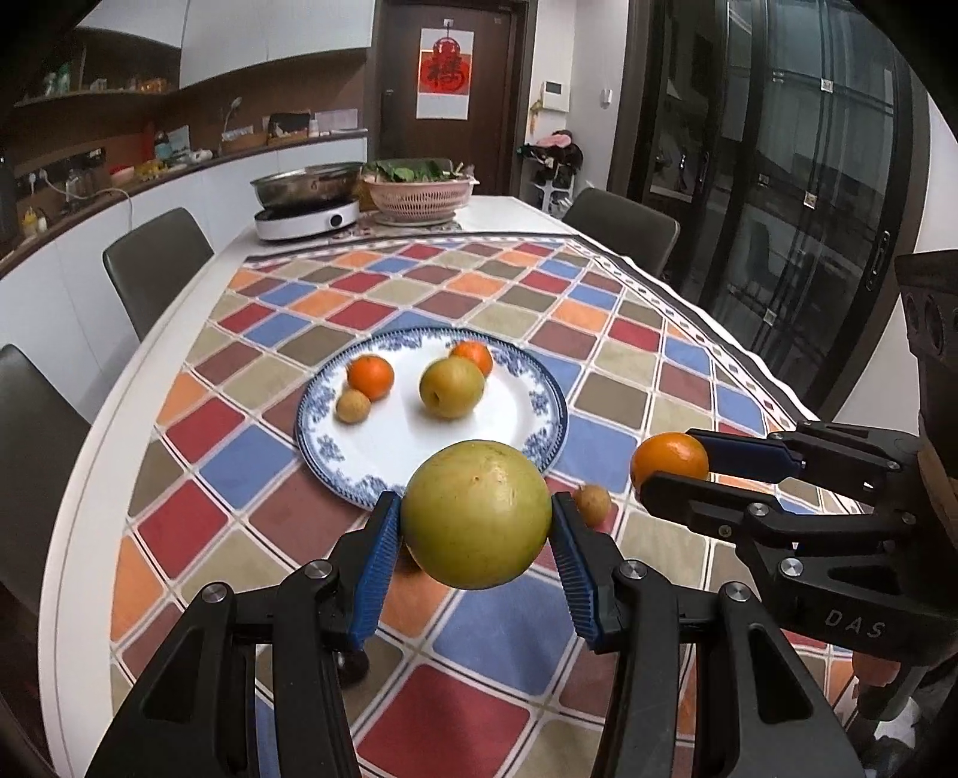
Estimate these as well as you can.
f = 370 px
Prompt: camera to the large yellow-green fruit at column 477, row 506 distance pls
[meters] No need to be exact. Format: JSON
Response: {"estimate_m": 0.10}

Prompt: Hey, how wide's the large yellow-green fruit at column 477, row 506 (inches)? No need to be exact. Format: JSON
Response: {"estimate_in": 2}

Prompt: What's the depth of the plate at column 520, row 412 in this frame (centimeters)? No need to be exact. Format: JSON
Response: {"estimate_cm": 30}

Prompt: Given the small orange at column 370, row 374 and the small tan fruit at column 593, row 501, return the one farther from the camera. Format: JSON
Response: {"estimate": "small orange"}

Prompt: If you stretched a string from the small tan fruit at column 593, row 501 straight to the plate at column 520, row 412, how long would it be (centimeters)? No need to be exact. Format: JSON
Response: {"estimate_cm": 11}

